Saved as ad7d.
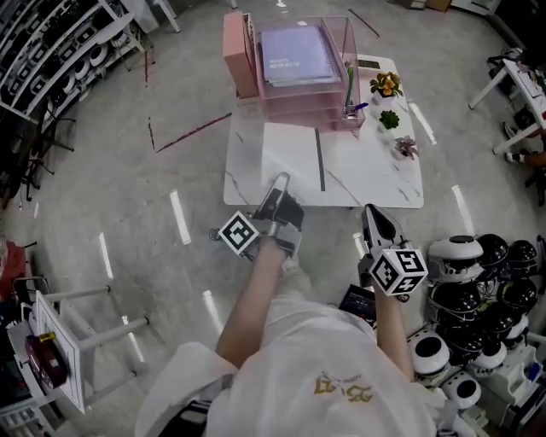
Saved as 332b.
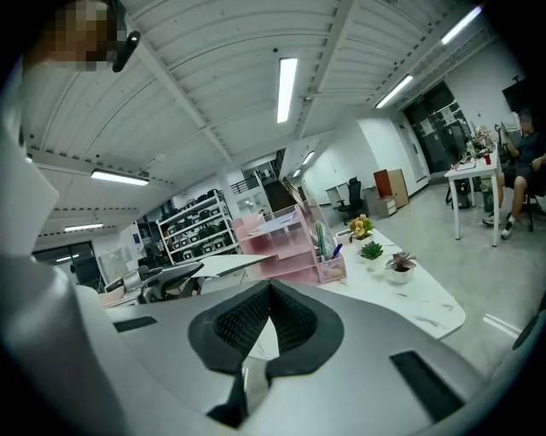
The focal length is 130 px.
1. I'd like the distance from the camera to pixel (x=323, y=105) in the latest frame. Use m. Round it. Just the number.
2.3
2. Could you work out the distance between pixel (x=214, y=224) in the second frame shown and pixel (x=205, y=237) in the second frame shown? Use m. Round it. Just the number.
0.4
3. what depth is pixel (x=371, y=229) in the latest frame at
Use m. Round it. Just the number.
0.4
